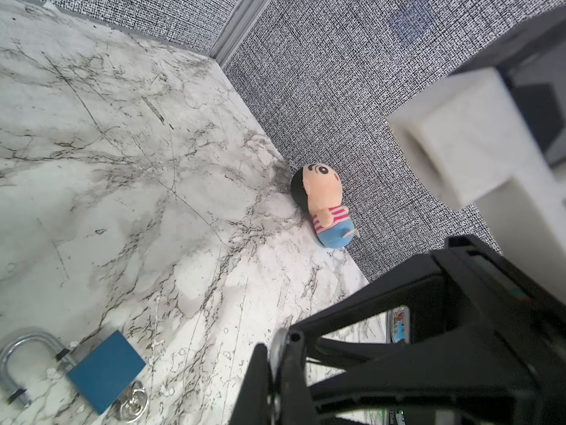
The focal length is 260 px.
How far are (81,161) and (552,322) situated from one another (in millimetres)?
338

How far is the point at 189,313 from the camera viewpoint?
253 millimetres

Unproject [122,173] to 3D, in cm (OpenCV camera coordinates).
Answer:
(-17.7, -3.9, 27.3)

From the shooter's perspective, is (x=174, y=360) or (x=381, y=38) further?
(x=381, y=38)

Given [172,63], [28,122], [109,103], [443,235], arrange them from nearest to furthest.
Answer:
1. [28,122]
2. [109,103]
3. [172,63]
4. [443,235]

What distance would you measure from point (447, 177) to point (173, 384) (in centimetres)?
24.4

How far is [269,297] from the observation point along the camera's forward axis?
1.146 ft

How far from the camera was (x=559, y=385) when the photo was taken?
70 millimetres

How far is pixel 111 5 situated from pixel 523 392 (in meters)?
0.589

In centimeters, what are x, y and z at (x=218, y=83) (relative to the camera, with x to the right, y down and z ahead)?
(-14.5, -26.7, 56.3)

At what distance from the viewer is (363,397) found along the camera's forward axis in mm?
91

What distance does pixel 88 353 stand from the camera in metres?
0.181

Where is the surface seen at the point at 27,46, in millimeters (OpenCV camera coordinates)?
(-276, -167, 264)

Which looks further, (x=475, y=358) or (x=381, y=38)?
(x=381, y=38)

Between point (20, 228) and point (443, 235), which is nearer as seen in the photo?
point (20, 228)

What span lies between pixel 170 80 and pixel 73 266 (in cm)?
34.2

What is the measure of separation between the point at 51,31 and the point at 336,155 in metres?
0.540

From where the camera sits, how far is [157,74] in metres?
0.413

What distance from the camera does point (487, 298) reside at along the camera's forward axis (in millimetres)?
98

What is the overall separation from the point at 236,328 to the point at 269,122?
1.707 feet

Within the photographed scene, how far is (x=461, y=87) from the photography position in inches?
2.70

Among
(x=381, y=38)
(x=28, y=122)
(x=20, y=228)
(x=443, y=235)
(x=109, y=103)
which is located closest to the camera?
(x=20, y=228)

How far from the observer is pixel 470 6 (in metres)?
0.481
